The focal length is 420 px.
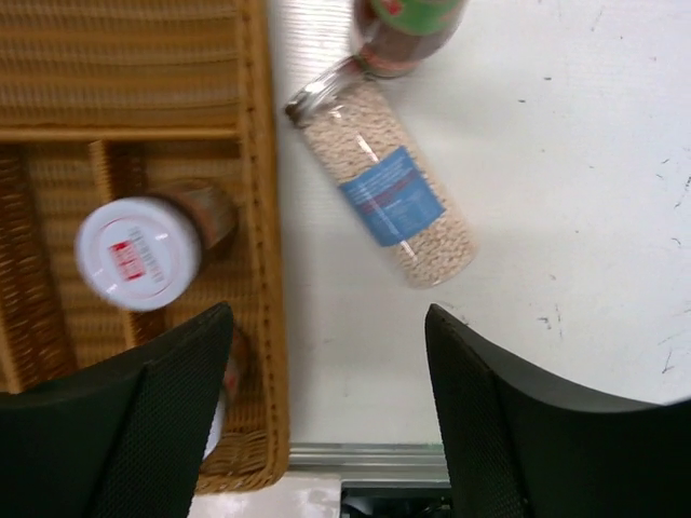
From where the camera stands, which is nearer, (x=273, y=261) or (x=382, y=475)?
(x=273, y=261)

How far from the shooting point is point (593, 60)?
0.949 feet

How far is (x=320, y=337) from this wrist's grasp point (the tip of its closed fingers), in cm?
21.1

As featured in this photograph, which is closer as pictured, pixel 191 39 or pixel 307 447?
pixel 191 39

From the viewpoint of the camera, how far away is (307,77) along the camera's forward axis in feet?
0.955

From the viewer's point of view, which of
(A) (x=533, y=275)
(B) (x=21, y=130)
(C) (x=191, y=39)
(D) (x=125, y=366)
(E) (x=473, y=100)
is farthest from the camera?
(A) (x=533, y=275)

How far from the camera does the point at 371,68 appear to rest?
251 millimetres

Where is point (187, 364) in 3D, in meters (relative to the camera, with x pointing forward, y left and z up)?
(0.107, 0.040, -0.025)

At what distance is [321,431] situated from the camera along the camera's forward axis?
38.6cm

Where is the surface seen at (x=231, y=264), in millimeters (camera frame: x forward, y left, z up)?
(329, 89, 0)

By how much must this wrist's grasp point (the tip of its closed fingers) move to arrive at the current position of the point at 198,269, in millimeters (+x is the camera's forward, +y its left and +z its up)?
(88, 77, 14)

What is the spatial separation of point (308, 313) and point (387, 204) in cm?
12.9

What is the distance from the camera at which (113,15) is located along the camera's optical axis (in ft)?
0.891

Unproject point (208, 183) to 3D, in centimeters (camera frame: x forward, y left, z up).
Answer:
(30.4, 9.9, 5.9)

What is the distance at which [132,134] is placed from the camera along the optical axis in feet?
0.801

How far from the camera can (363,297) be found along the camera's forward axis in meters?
0.344

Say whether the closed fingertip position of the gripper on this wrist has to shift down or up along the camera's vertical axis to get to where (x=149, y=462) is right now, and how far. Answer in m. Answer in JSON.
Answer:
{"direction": "down", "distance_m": 0.025}

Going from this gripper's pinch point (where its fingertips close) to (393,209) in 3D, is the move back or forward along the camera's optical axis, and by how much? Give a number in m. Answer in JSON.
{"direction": "forward", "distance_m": 0.113}

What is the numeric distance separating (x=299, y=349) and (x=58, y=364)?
0.632ft

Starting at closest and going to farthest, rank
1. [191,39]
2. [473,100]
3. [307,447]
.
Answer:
[191,39], [473,100], [307,447]

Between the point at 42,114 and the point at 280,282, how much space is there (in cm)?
20.4

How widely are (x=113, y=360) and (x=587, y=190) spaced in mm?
334

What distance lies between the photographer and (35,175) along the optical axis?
0.303m

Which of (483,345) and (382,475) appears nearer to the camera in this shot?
(483,345)

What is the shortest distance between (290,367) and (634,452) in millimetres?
334

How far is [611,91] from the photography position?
29.5 cm

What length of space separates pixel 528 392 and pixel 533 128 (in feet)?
0.916
